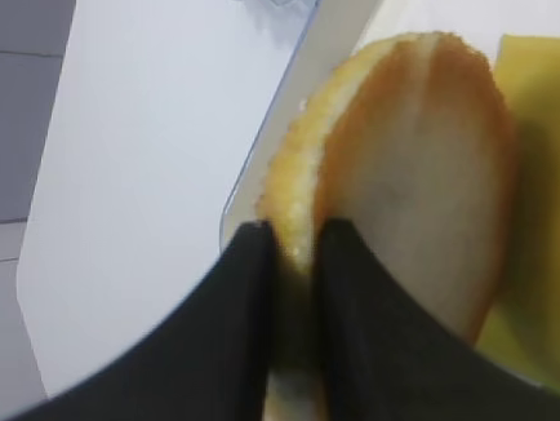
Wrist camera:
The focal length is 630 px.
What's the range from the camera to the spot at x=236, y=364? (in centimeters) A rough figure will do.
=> That's 7 centimeters.
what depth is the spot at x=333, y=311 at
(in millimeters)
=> Roughly 95 millimeters from the viewpoint.
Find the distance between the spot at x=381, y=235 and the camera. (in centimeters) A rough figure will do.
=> 13 centimeters.
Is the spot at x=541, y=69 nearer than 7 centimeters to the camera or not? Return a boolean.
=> false
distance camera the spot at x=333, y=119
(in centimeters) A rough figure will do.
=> Around 11 centimeters.
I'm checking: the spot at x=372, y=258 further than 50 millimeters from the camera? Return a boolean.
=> true
